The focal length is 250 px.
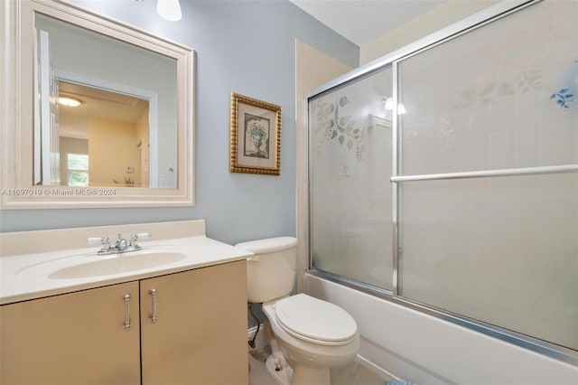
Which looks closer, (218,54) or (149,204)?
(149,204)

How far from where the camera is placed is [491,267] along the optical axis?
3.76 ft

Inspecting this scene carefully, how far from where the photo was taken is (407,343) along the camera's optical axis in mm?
1311

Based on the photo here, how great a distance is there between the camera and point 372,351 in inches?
57.7

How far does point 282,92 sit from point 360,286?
1.45 meters

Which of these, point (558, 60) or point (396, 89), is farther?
point (396, 89)

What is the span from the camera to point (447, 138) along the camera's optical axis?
1.25 meters

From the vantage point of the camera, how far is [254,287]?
140 centimetres

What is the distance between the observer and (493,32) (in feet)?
3.65

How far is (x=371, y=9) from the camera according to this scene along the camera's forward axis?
1.92m

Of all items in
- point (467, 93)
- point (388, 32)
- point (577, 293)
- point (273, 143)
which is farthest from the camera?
point (388, 32)

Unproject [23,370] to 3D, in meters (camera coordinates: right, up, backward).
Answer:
(-0.67, -0.45, -0.63)

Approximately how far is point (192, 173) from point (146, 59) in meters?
0.62

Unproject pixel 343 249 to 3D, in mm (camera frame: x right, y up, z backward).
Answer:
(388, -407, -1766)

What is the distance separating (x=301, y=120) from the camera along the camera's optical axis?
6.39ft

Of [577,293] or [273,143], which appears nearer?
[577,293]

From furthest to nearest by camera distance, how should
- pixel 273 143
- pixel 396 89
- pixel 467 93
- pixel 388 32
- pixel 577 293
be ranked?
pixel 388 32
pixel 273 143
pixel 396 89
pixel 467 93
pixel 577 293

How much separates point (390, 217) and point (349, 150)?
0.54 meters

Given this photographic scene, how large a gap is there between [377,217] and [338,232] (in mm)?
360

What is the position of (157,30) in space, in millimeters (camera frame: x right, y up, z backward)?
(-691, 852, -1308)

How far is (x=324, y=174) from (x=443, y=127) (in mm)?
833

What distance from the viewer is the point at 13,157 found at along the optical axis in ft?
3.22

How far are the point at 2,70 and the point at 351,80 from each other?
5.69 feet
